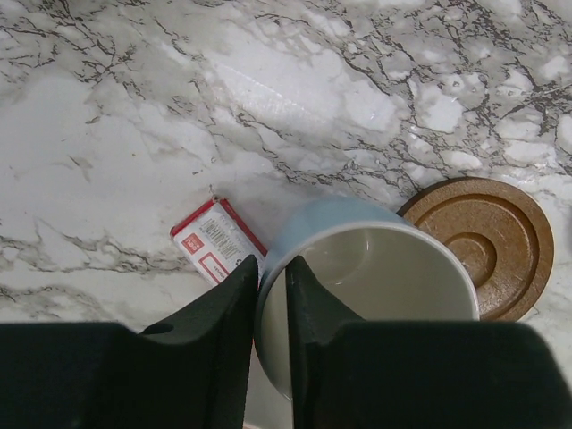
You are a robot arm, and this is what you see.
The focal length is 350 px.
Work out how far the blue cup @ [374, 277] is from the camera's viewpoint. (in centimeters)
19.6 centimeters
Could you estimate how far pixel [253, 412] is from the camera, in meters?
0.255 meters
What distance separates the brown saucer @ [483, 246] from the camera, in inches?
8.7 inches
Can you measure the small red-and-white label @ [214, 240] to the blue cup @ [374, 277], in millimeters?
95 millimeters
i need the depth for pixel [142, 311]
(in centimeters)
23.5 centimeters
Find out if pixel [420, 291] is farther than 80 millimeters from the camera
yes
